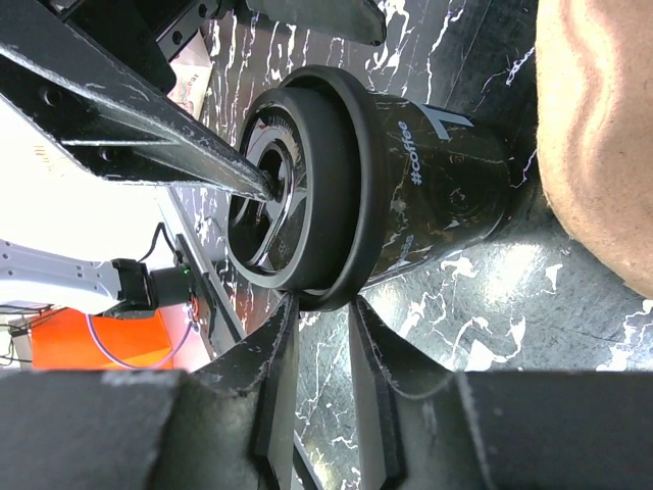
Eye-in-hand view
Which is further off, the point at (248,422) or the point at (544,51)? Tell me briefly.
The point at (544,51), by depth.
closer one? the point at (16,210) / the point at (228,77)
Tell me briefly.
I'd say the point at (228,77).
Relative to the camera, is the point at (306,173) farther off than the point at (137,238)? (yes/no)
no
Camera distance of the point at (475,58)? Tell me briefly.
I'd say 7 inches.
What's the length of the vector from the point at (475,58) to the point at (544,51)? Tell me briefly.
Somewhere around 4 inches.
